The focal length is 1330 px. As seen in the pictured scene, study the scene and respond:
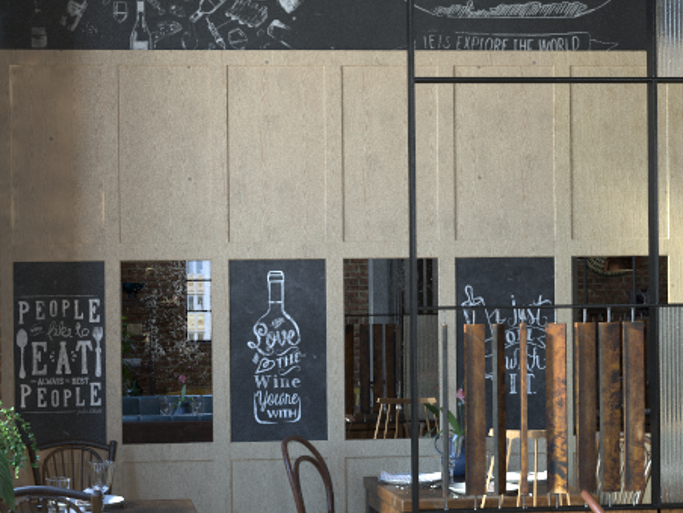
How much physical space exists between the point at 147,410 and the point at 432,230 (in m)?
1.43

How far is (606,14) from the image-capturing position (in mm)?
5935

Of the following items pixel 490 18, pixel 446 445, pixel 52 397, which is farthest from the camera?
pixel 490 18

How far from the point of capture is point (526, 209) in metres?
5.82

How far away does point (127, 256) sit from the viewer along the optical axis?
5506mm

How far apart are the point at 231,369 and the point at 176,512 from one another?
1.08 m

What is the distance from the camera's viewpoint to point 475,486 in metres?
3.92

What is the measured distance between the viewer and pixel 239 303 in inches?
220

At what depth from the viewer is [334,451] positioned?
562cm

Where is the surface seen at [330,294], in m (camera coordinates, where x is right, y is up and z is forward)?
(-0.05, -0.16, 5.65)

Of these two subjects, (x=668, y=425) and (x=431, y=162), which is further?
(x=431, y=162)

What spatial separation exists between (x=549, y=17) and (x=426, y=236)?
1085mm

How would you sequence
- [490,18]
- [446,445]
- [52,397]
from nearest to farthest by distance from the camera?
[446,445] < [52,397] < [490,18]

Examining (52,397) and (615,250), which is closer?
(52,397)

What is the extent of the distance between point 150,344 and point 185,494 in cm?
64

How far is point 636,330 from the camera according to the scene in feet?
13.2

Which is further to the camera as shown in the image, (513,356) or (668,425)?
(513,356)

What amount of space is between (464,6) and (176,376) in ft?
6.55

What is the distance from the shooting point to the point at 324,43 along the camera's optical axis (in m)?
5.71

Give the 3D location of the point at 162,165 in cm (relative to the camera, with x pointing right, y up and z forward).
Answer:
(-75, 38, 556)

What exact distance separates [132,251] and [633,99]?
2254 mm

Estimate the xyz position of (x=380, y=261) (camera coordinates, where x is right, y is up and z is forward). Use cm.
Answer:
(16, -2, 570)

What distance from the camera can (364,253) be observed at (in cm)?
568
